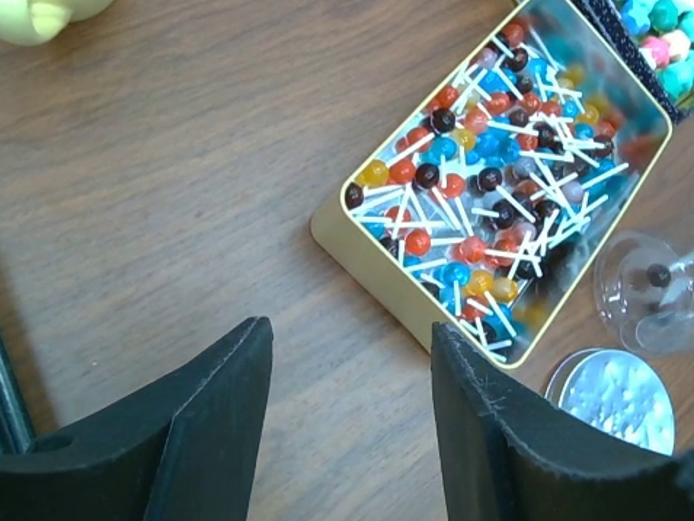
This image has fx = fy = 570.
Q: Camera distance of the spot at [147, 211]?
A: approx. 26.3 centimetres
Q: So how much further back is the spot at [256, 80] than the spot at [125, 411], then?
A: approx. 20.3 centimetres
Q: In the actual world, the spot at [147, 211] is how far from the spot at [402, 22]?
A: approx. 18.1 centimetres
